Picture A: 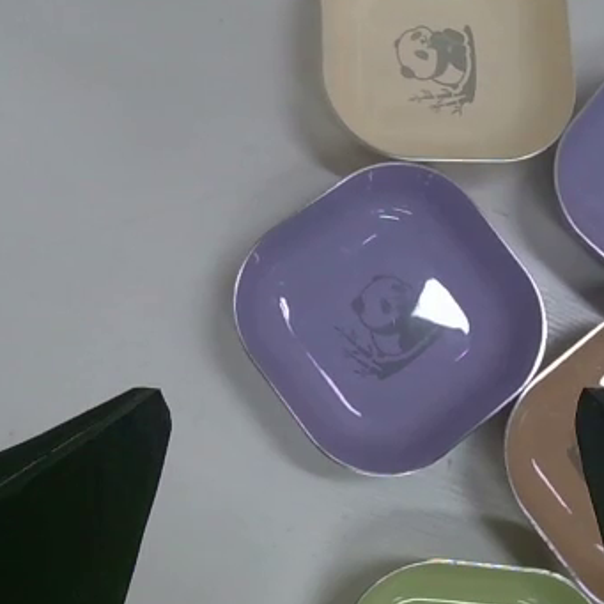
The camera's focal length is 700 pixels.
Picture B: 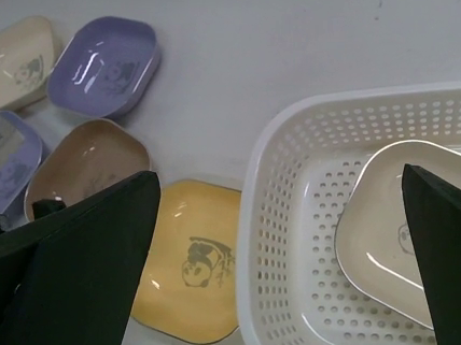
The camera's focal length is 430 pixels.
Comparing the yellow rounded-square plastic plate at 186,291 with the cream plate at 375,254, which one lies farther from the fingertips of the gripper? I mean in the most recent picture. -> yellow rounded-square plastic plate
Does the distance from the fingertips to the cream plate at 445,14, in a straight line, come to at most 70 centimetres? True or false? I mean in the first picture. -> true
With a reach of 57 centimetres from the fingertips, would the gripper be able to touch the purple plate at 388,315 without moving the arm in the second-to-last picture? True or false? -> true
